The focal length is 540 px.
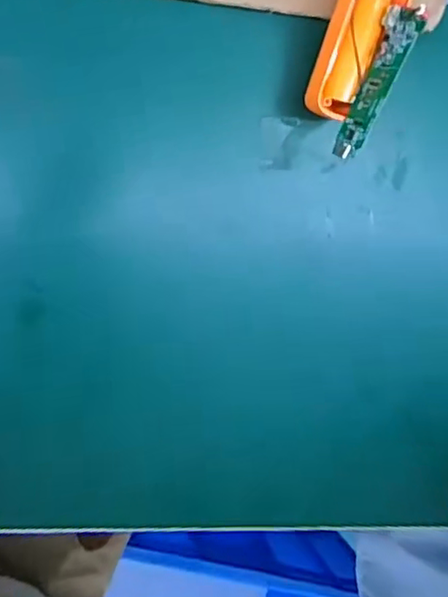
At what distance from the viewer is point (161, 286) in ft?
1.544

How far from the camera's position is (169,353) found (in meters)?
0.483

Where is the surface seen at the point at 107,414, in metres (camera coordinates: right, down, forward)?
(-0.096, 0.083, 0.449)

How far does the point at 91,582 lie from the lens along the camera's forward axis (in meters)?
0.494

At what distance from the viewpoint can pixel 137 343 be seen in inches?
18.38

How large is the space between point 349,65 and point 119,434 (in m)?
0.325

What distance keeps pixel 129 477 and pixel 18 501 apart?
91 millimetres

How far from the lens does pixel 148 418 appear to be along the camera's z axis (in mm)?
469

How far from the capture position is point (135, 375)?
0.465 m

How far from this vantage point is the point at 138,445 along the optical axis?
462 millimetres

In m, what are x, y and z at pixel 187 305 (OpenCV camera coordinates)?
(-0.036, -0.001, 0.486)

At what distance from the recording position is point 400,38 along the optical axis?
25.4cm

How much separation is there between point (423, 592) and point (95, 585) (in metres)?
0.334

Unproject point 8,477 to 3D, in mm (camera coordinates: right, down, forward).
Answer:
(-149, 112, 384)

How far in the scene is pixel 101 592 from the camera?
506mm
